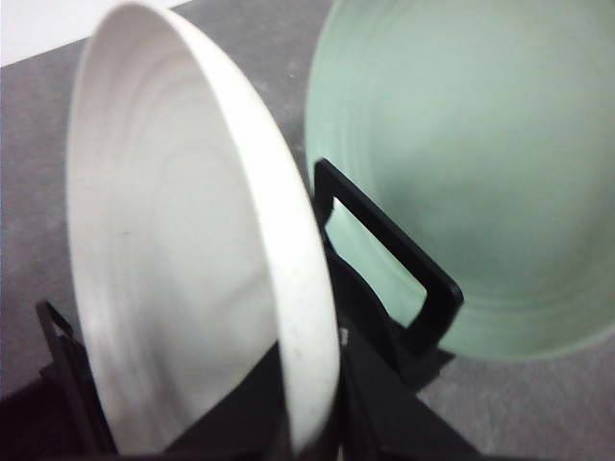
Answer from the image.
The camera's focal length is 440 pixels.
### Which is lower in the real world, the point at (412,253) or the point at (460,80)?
point at (412,253)

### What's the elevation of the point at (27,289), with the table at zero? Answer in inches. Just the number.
0.0

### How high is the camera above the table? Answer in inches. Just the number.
9.7

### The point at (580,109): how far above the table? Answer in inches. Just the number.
5.2

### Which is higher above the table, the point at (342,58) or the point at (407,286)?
point at (342,58)

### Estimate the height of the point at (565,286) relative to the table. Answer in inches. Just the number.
3.1

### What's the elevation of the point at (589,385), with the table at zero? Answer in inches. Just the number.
0.0

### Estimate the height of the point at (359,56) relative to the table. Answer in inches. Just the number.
4.2

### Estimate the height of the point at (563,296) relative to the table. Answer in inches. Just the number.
3.0

